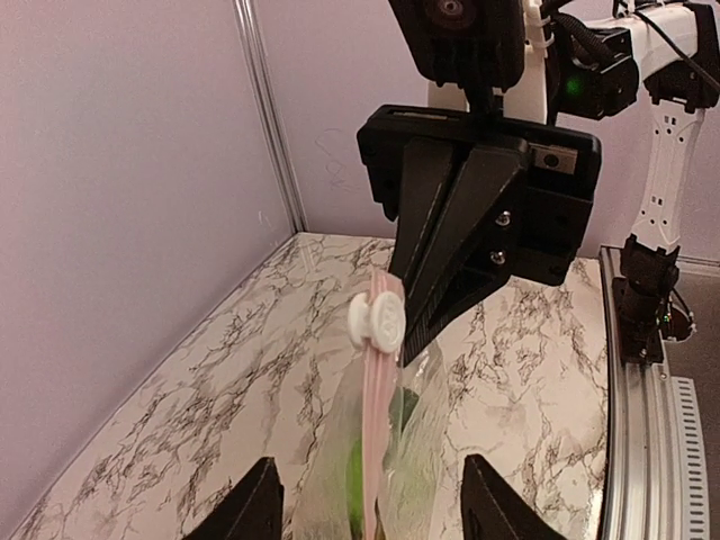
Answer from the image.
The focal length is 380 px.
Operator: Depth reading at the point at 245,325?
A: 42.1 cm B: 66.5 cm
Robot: B
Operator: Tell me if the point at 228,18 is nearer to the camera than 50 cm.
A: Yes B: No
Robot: B
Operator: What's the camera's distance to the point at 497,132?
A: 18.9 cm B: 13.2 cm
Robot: B
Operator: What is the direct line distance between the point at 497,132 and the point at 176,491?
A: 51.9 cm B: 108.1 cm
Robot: A
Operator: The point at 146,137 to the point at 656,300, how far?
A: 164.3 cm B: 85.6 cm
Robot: B
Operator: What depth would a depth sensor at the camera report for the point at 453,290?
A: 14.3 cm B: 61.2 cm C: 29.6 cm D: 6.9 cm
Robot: A
